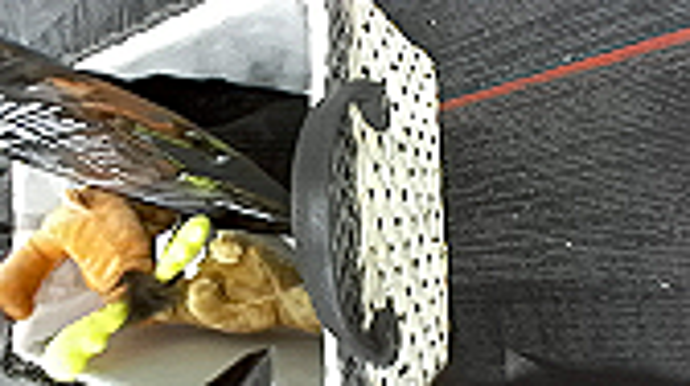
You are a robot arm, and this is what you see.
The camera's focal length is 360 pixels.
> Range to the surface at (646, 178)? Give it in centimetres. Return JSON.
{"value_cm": 24.8}
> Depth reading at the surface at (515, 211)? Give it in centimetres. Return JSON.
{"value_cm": 28.8}
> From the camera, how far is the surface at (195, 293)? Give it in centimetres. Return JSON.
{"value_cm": 29.7}
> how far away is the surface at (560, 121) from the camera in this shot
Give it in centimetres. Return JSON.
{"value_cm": 27.4}
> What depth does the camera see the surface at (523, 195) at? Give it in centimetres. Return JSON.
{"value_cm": 28.5}
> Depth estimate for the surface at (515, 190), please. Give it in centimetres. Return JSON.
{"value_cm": 28.8}
